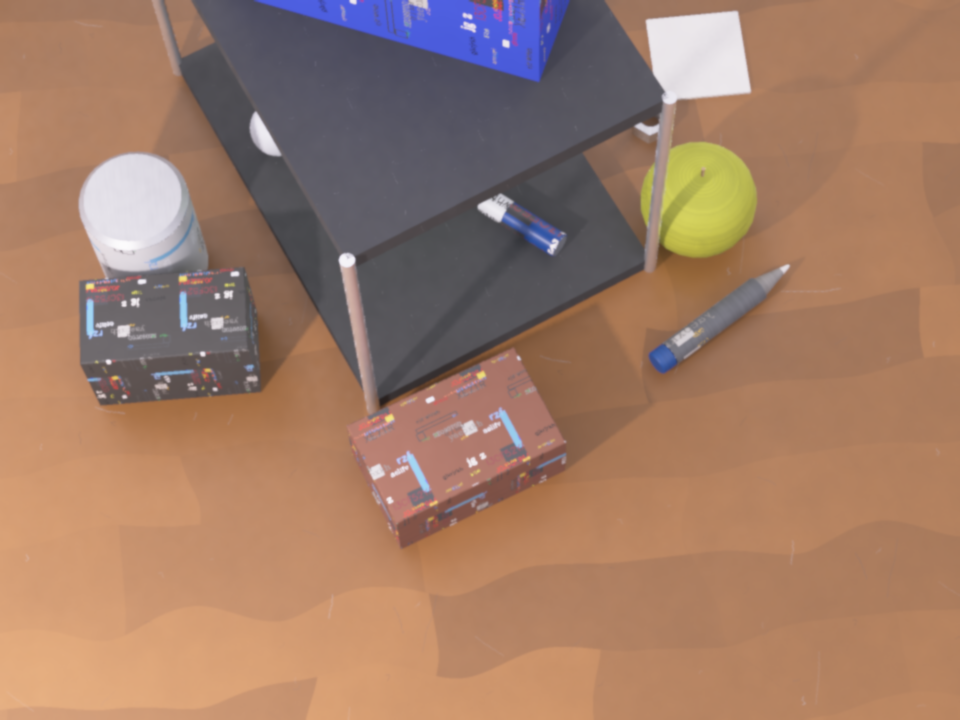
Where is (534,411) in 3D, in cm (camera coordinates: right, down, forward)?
(3.7, 3.5, 150.0)

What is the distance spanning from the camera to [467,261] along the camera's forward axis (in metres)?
1.590

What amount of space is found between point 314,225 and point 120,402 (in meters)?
0.187

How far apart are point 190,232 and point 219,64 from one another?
18.0 centimetres

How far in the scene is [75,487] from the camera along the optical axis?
1.548m

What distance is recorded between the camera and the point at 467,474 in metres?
1.484

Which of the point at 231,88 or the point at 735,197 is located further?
the point at 231,88

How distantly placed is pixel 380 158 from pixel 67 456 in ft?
1.162

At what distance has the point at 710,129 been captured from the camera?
164.4cm

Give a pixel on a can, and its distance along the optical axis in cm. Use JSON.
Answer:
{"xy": [141, 217], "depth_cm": 150.3}

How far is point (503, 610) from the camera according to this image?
1508 millimetres

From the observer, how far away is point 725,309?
1569 millimetres

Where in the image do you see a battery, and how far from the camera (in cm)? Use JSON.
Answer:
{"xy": [524, 224], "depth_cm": 158.1}

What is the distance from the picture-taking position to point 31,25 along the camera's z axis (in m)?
1.689

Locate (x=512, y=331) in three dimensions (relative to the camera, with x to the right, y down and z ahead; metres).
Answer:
(0.023, -0.020, 1.573)

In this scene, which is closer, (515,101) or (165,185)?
(515,101)

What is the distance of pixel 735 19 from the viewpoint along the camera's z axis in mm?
1676

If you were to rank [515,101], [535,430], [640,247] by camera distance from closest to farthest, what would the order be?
[515,101], [535,430], [640,247]

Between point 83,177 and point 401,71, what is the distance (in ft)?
1.164
